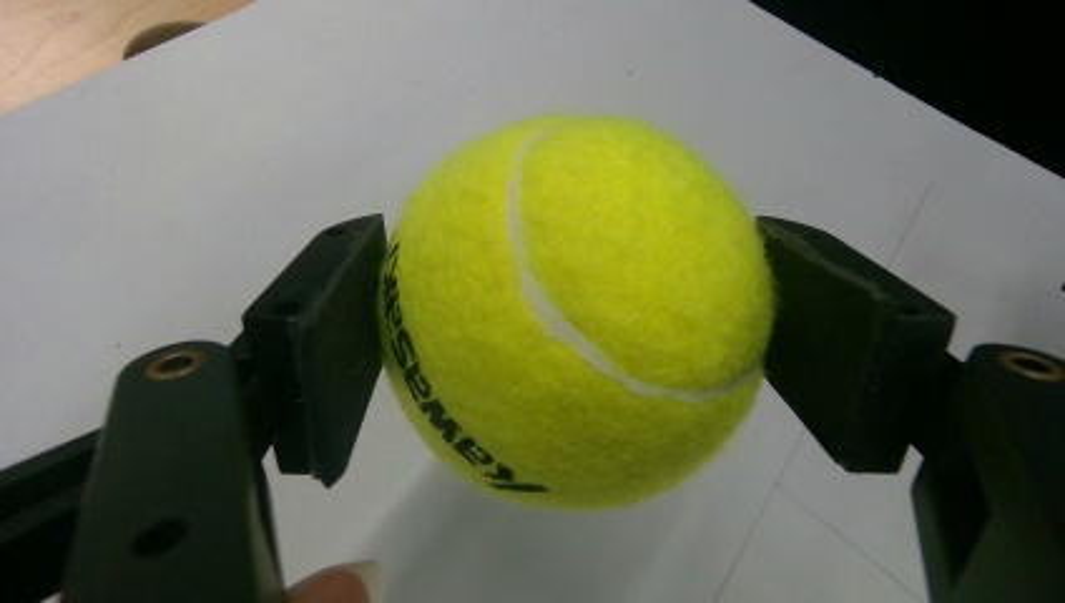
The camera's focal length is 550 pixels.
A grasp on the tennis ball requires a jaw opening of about 0.07 meters.
